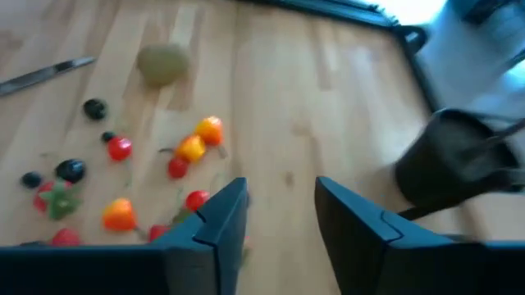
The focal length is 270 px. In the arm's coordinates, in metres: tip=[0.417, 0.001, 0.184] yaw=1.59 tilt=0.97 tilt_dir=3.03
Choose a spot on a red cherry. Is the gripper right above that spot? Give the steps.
Red cherry: at (119, 144)
Where the gripper would land: (233, 272)
Offset right in the image ≈ -0.133 m
Offset up in the image ≈ 0.115 m
Image right, in the arm's axes = (cos(yaw), sin(yaw)) = (cos(1.59), sin(1.59)) = (-0.019, 1.000)
Image up, in the arm's axes = (-sin(yaw), cos(yaw)) = (-1.000, -0.019)
Move = offset right * image right + offset up * image up = -0.133 * (-0.019, 1.000) + 0.115 * (-1.000, -0.019) = (-0.112, -0.135) m
New position = tip + move = (0.417, 0.001) + (-0.112, -0.135) = (0.305, -0.134) m
Distance to move = sqrt((-0.112)^2 + (-0.135)^2) = 0.175 m
Lined up (within 0.02 m)? 0.175 >= 0.02, so no
